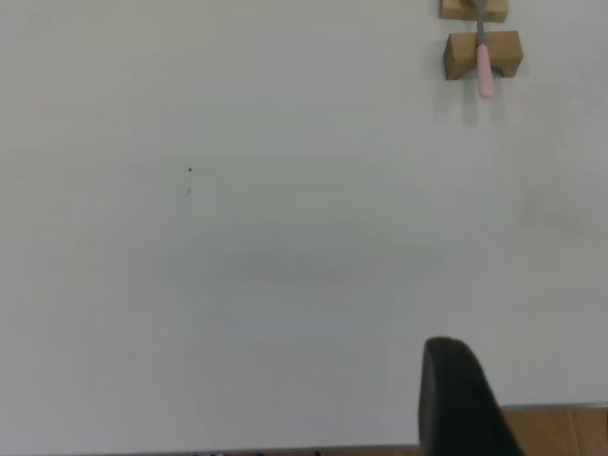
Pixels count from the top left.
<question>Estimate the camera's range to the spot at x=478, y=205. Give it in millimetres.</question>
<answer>524 millimetres</answer>
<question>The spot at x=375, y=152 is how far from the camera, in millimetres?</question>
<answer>550 millimetres</answer>
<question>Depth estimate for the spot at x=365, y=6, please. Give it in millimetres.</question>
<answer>625 millimetres</answer>
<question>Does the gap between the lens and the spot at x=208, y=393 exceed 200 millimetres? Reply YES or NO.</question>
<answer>YES</answer>
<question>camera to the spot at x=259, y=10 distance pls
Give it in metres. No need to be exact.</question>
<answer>0.63 metres</answer>
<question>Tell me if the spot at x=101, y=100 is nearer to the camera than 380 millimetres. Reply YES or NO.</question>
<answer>NO</answer>
